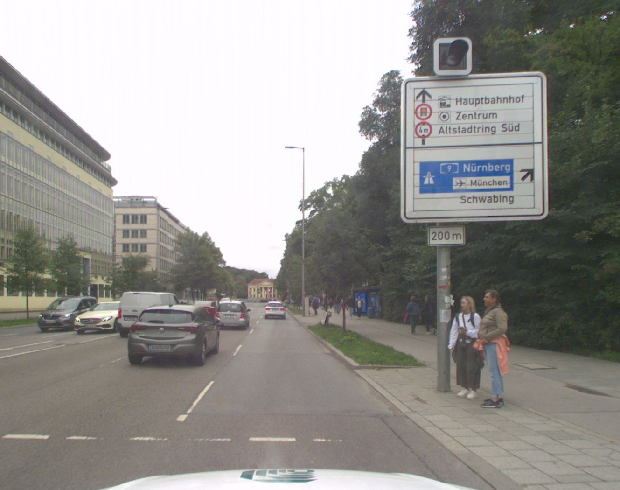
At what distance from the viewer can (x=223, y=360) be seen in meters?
11.1

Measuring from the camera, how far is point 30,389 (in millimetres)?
6965

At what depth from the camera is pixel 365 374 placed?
30.8ft

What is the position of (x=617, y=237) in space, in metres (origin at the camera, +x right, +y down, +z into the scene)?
(7.72, -0.11, 12.34)

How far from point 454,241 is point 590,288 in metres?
6.99

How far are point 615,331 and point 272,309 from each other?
2699 centimetres

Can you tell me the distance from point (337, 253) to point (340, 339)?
138 inches

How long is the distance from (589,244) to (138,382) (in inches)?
465

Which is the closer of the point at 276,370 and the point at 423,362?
the point at 276,370

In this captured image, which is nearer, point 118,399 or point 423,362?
point 118,399

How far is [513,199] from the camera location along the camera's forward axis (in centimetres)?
788

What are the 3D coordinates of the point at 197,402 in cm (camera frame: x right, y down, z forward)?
(-175, 239, 660)

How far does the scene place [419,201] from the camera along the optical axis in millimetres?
7954

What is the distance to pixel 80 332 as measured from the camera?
1980 cm

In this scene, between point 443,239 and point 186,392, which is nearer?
point 186,392

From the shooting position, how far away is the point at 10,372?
27.7ft

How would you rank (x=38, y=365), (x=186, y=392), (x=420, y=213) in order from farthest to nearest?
(x=38, y=365) → (x=420, y=213) → (x=186, y=392)

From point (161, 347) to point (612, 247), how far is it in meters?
10.6

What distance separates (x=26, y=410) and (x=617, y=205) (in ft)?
44.3

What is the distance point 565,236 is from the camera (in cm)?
1250

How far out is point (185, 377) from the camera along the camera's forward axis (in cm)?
860

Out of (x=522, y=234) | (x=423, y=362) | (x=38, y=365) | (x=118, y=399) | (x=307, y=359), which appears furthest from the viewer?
(x=522, y=234)

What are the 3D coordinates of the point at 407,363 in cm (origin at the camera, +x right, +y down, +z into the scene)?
(225, 279, 1066)
